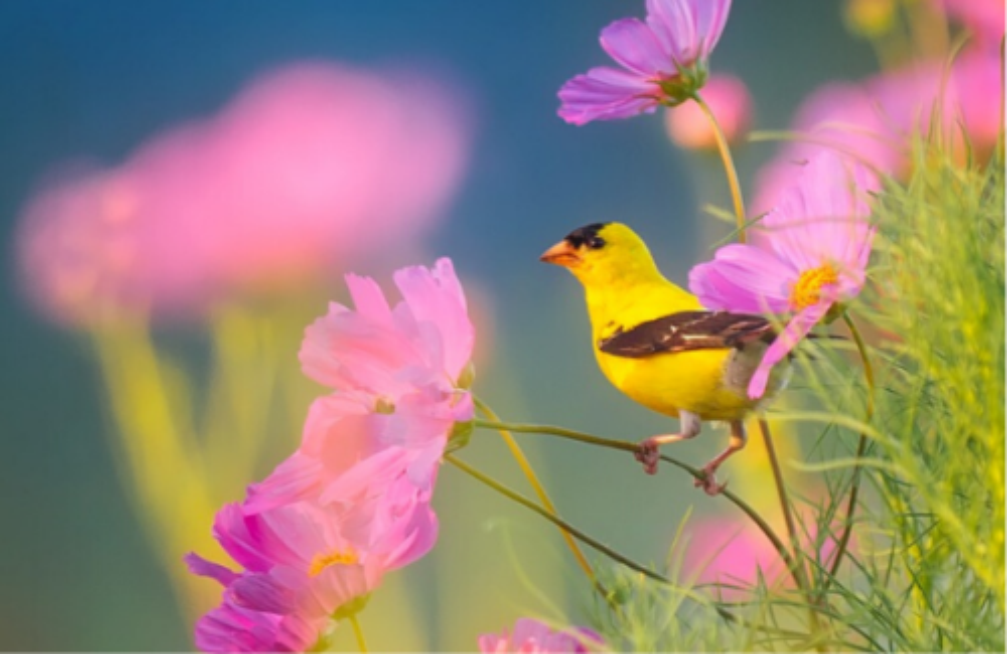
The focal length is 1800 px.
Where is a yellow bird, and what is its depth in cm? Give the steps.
Location: (665, 341)
Edge pixels: (572, 232), (746, 439)
Apparent size = √((746 − 572)² + (439 − 232)²) = 270 px
Real size ≈ 9.5 cm
Depth = focal length × real size ÷ apparent size = 1800 × 9.5 ÷ 270 = 63.3 cm
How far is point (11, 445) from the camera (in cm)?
71.3
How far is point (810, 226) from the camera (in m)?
0.54
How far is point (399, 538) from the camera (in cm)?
56.5
